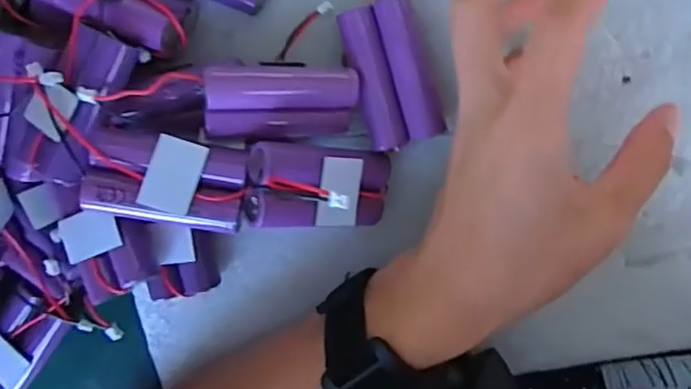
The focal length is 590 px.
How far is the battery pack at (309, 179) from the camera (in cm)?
26.3
